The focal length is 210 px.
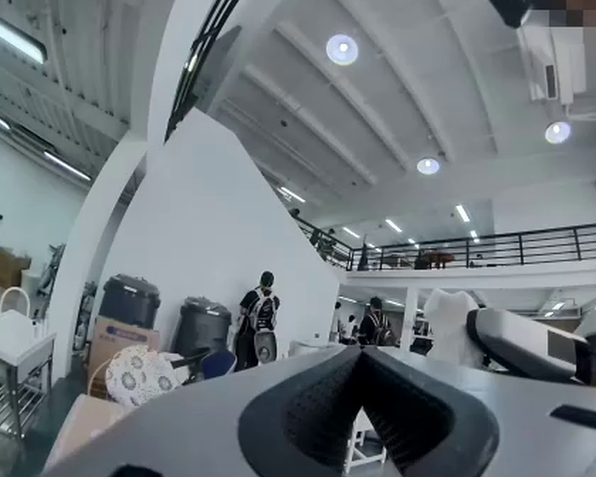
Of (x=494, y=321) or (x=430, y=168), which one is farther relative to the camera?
(x=430, y=168)

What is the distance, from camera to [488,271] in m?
3.366

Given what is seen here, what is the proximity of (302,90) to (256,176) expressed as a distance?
304.3 centimetres

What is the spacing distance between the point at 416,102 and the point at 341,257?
503.9 centimetres

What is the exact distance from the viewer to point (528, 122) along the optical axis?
275.2cm

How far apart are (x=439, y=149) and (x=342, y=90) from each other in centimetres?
309.9

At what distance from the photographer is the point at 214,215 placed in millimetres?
3161

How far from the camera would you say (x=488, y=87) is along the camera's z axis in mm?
2750

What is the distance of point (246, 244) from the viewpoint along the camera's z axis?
3.385 m

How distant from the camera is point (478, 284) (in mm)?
3489

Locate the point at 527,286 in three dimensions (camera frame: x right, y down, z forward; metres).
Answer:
(4.415, 0.955, 2.641)

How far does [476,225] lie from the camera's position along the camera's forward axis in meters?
5.607

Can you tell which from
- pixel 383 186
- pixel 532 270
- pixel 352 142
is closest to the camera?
pixel 532 270

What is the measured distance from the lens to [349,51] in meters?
2.688

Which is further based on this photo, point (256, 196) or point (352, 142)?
point (352, 142)

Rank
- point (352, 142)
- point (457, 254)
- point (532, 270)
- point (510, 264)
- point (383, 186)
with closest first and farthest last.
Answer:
point (532, 270)
point (510, 264)
point (457, 254)
point (352, 142)
point (383, 186)

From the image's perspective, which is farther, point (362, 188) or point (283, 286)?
point (362, 188)

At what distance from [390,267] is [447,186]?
297.3cm

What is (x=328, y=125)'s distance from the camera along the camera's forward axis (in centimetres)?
570.2

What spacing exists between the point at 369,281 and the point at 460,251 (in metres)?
2.672

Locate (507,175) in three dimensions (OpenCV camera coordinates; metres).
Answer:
(5.199, -1.730, 3.714)

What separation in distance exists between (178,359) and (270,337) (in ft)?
4.051

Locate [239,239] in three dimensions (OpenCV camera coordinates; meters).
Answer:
(-0.892, 0.009, 3.327)
